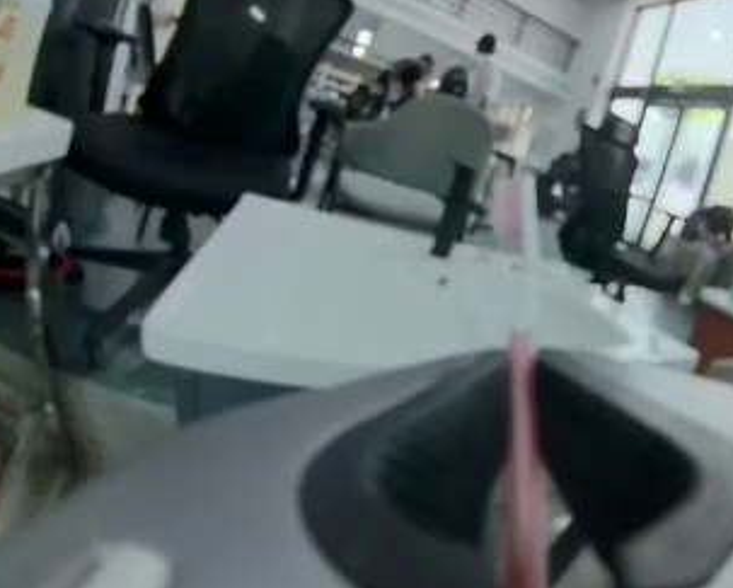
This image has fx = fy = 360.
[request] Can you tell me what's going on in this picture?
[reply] This is a tilted, blurry view of a bright indoor workspace with white tables, office chairs, a few people in the background and part of a grey and black device up close.
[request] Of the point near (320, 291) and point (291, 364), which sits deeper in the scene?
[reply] The point near (320, 291)
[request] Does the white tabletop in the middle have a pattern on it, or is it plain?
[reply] It looks plain, with no obvious pattern on its surface.
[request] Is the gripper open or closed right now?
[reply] It's hard to say for sure, because the parts in the foreground are blurry and the fingertips can't be made out clearly.
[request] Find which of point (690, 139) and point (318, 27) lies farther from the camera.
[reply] Point (690, 139)
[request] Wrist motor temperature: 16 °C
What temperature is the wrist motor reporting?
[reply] The wrist motor is reporting 16 °C.
